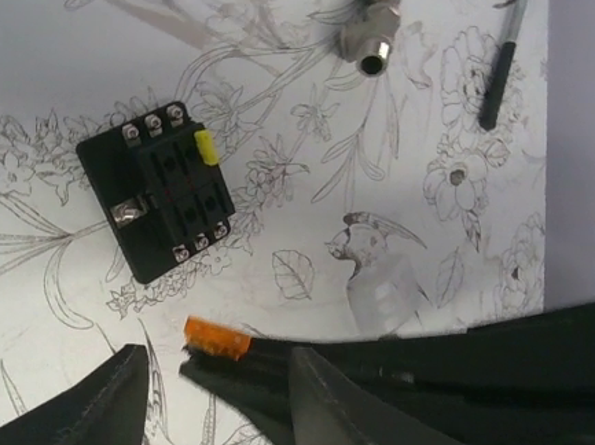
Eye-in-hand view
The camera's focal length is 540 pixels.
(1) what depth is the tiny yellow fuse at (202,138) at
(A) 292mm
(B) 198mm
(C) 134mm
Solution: A
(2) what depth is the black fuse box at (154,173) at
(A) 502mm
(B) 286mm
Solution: B
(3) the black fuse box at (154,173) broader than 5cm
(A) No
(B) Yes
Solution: B
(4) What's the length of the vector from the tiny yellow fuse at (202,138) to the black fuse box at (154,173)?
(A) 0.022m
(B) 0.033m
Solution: B
